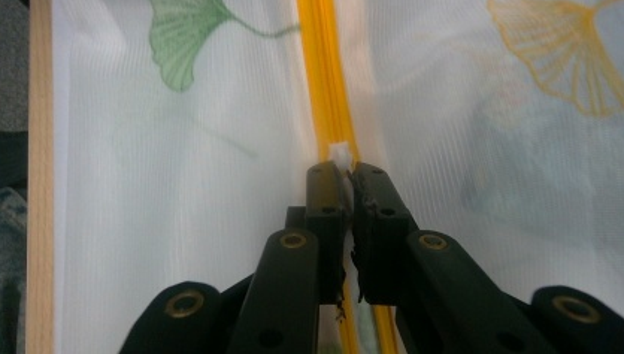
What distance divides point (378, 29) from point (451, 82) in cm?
3.0

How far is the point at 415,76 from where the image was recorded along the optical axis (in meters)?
0.104

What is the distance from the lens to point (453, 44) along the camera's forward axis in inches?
4.23

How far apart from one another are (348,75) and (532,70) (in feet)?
0.210

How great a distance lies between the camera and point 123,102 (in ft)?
0.407

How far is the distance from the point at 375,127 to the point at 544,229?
0.069 m

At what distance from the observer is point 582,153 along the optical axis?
0.112 m

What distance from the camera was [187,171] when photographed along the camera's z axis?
0.327 ft

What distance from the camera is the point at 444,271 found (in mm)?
61

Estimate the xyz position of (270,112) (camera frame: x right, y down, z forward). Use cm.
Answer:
(-1.3, -2.0, 10.4)

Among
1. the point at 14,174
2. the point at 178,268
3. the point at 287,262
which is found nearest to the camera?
the point at 287,262

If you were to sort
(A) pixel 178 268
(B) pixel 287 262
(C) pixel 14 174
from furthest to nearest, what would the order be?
(C) pixel 14 174 > (A) pixel 178 268 > (B) pixel 287 262

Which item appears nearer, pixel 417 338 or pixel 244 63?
pixel 417 338

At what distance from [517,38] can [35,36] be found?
6.84 inches

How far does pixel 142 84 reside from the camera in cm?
12.4

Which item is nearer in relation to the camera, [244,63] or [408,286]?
[408,286]

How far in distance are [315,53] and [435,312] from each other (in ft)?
0.261

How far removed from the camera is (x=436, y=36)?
0.353ft

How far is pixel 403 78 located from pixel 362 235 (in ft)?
0.179

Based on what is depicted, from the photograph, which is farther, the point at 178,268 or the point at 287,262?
the point at 178,268

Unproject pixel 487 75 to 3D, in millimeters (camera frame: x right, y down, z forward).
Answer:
(59, -34, 108)

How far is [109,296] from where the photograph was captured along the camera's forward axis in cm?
9.7

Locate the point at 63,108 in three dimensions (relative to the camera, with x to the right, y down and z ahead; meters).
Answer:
(-0.092, -0.026, 0.119)
